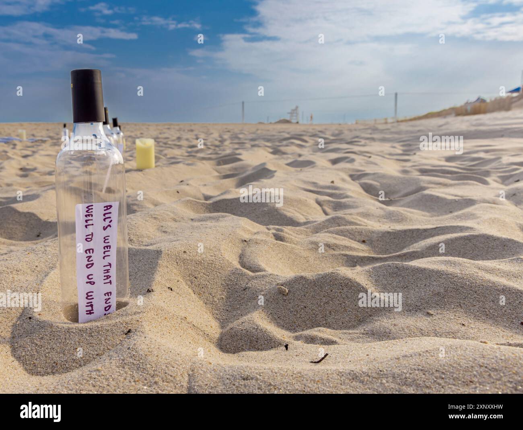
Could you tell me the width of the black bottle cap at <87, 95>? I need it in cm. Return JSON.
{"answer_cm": 3.4}
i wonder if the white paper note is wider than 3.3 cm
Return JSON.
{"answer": true}
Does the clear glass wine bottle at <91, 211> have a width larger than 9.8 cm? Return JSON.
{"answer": false}
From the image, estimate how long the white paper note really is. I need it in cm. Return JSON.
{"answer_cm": 13.4}
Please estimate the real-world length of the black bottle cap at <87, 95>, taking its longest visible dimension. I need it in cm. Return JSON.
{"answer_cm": 6.0}
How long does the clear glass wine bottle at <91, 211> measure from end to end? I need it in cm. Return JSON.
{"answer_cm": 29.2}
